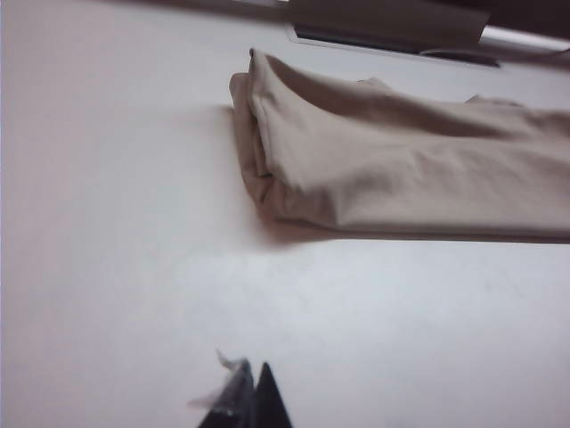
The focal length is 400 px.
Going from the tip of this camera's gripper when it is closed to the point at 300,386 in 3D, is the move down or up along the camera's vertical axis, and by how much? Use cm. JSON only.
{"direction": "down", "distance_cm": 6.4}

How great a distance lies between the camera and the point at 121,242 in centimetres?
28.3

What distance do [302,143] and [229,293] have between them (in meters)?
0.15

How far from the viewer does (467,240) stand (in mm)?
363

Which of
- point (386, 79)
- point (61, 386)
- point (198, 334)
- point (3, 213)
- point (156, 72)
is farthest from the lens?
point (386, 79)

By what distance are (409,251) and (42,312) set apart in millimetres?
264

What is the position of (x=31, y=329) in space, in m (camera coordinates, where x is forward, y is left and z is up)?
(0.229, 0.147, -0.064)

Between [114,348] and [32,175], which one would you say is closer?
[114,348]

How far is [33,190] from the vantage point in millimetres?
298

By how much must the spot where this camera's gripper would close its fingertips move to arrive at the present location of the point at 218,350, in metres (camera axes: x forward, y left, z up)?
(0.149, 0.035, -0.044)

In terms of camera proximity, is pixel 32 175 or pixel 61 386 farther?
pixel 32 175

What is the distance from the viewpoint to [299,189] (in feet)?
0.97

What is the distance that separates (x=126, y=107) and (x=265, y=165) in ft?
0.58

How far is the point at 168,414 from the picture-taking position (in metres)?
0.21

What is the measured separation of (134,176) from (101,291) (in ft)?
0.36

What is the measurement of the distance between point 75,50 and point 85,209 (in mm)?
244

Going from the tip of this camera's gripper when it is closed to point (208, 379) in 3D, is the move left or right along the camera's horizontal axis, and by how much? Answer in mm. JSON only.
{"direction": "left", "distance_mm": 38}

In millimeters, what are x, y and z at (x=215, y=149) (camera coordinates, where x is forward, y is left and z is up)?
(378, 72, 61)

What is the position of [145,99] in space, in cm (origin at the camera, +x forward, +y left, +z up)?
(40.8, 14.7, 11.6)

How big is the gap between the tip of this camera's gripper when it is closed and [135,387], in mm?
156

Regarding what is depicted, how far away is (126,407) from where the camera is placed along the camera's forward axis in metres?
0.21

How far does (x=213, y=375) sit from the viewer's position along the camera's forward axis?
0.23m

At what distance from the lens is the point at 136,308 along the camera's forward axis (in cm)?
25.1

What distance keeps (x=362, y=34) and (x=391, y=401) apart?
581 millimetres

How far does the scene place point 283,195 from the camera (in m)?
0.30

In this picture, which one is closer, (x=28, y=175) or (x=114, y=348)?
(x=114, y=348)

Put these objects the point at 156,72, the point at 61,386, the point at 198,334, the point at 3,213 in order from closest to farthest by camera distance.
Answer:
1. the point at 61,386
2. the point at 198,334
3. the point at 3,213
4. the point at 156,72
